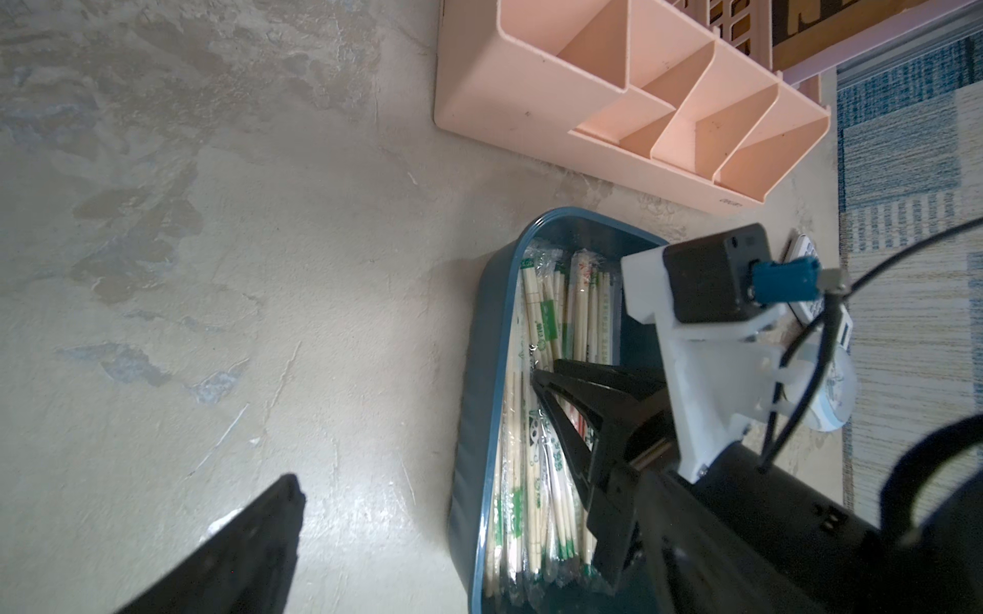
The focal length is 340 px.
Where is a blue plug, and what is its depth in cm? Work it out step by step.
Position in the image: (783, 282)
Endpoints: (785, 263), (788, 301)
Size in pixels = √((788 - 785)² + (301 - 263)²) = 38 px
Actual size ≈ 1.3 cm
Distance from the camera = focal length × actual size / size in pixels = 340 × 1.3 / 38 = 11.6 cm
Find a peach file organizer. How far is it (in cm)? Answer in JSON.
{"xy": [605, 88], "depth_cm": 17.9}
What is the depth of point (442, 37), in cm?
23.2
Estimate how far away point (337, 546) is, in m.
0.201
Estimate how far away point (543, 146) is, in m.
0.248
